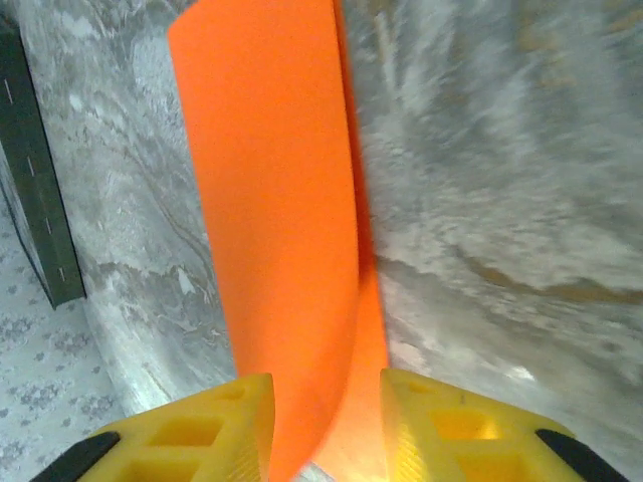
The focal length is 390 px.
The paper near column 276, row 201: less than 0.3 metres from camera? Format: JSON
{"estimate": true}
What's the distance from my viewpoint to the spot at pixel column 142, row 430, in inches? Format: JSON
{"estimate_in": 2.6}
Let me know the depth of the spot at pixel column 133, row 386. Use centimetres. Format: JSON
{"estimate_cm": 51.1}
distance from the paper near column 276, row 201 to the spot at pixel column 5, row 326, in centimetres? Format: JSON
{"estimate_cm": 67.0}
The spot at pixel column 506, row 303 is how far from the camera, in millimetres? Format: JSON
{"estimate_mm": 88}
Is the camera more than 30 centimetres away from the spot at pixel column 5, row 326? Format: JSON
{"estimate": true}
